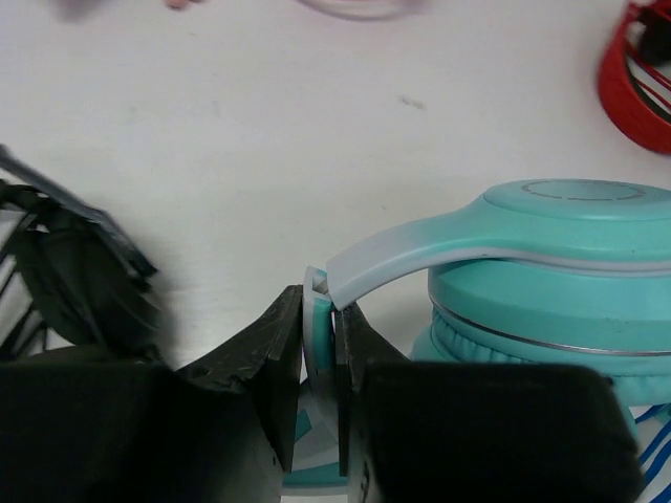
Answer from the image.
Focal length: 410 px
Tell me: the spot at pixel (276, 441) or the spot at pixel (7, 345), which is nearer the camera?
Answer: spot at pixel (276, 441)
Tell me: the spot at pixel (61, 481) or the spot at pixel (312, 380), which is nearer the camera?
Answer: spot at pixel (61, 481)
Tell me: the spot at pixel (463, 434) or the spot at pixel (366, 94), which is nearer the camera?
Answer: spot at pixel (463, 434)
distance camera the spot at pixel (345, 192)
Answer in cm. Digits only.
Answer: 33.4
